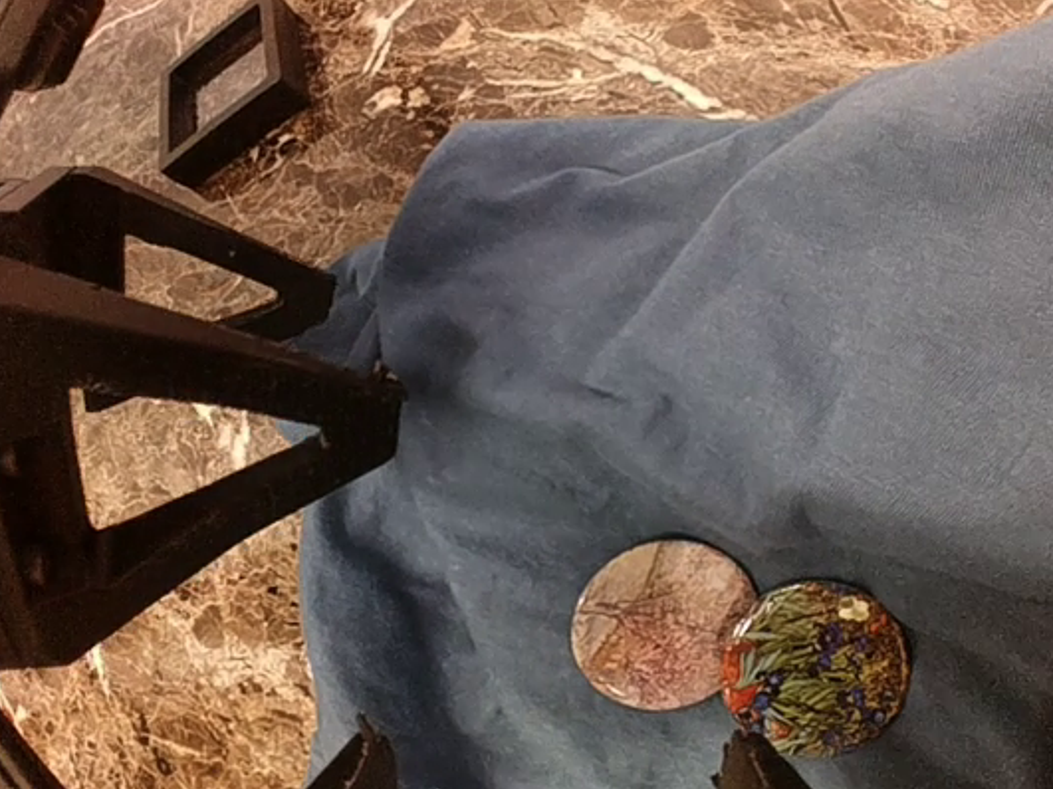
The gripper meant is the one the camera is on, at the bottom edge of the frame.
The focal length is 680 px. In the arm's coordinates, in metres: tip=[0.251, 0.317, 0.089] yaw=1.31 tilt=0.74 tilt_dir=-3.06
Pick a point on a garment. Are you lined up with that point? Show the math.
Garment: pixel (875, 339)
Spot straight below the gripper: (638, 701)
Offset right in the picture ≈ 0.051 m
Offset up in the picture ≈ 0.065 m
Picture right, in the arm's axes = (cos(yaw), sin(yaw)) = (cos(1.31), sin(1.31)) = (0.258, 0.966)
Picture up, in the arm's axes = (-sin(yaw), cos(yaw)) = (-0.966, 0.258)
Move = offset right · picture right + offset up · picture up = 0.051 · (0.258, 0.966) + 0.065 · (-0.966, 0.258) = (-0.050, 0.066) m
Goal = tip + move = (0.251, 0.317) + (-0.050, 0.066) = (0.201, 0.383) m
Distance to move = √((-0.050)² + 0.066²) = 0.083 m
Lined up (within 0.02 m)? 0.083 ≥ 0.02, so no
